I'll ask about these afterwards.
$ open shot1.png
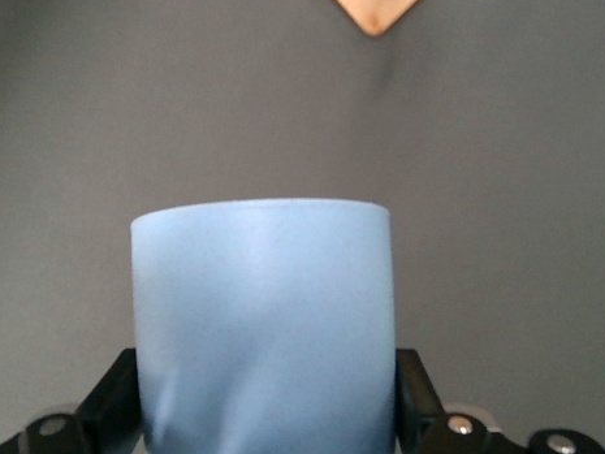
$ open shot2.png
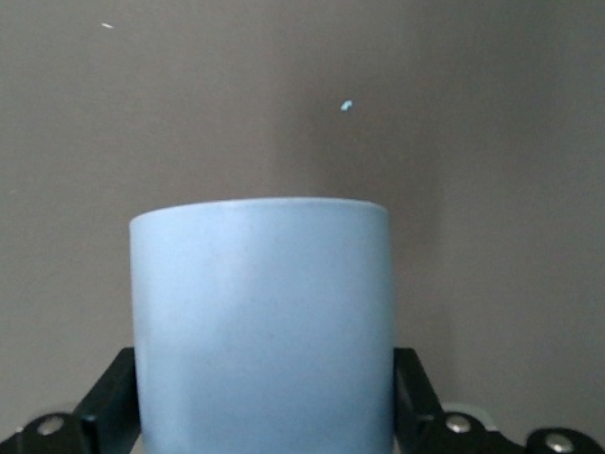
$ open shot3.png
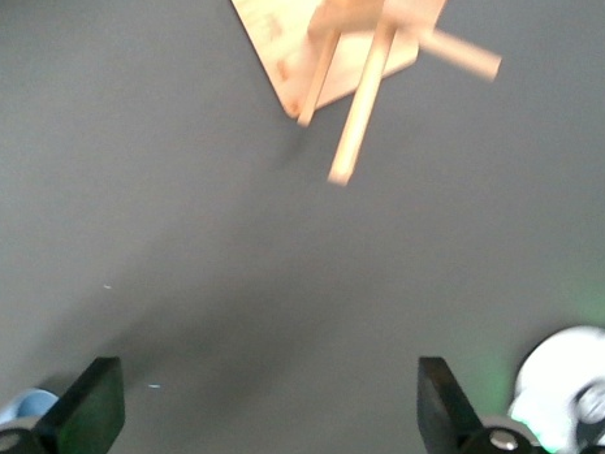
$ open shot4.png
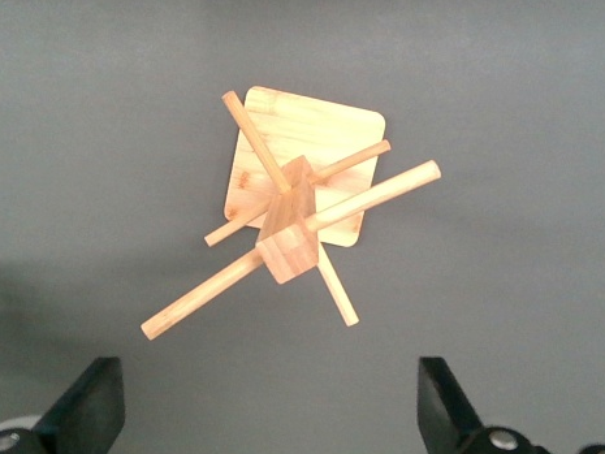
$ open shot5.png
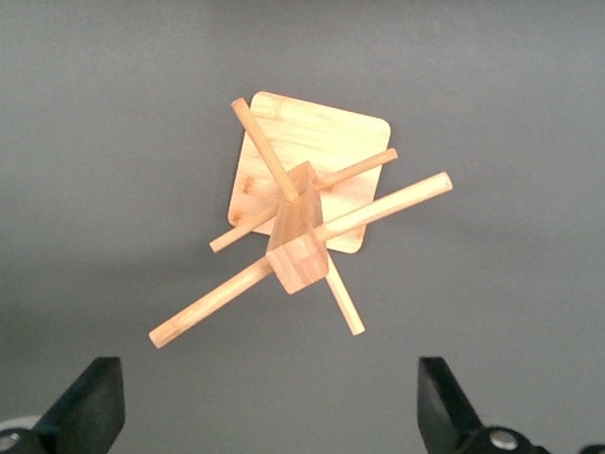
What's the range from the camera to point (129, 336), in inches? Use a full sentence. From where the picture was taken, point (129, 336) is about 25.4 inches away.
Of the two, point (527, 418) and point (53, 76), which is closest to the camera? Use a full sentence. Between point (527, 418) and point (53, 76), the lens is nearest to point (53, 76).
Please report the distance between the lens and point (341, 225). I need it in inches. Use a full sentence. In camera coordinates, point (341, 225) has a depth of 11.2 inches.
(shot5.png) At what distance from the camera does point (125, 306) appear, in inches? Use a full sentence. Point (125, 306) has a depth from the camera of 25.0 inches.
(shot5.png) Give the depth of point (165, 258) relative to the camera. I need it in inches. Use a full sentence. The z-distance from the camera to point (165, 258) is 24.5 inches.
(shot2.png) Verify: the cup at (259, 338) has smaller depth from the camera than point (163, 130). yes
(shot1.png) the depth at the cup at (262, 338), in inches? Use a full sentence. The distance between the camera and the cup at (262, 338) comes out to 4.4 inches.
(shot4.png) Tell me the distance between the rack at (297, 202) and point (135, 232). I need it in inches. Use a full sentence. The Euclidean distance from the rack at (297, 202) to point (135, 232) measures 14.1 inches.
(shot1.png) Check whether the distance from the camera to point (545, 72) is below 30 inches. yes
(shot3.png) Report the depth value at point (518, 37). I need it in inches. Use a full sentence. Point (518, 37) is at a depth of 22.2 inches.
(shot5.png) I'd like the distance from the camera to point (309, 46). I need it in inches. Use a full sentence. The depth of point (309, 46) is 22.3 inches.
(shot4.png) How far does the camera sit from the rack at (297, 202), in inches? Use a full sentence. The picture puts the rack at (297, 202) at a depth of 12.6 inches.
